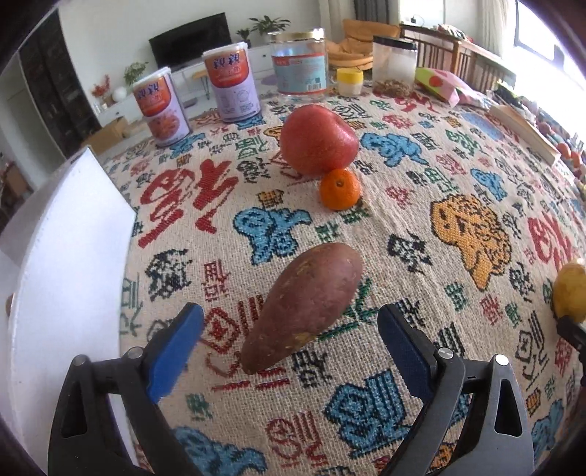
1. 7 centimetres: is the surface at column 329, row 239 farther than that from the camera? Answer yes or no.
Yes.
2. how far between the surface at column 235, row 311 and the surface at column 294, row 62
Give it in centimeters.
33.2 centimetres.
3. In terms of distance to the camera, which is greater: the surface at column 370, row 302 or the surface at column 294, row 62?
The surface at column 294, row 62.
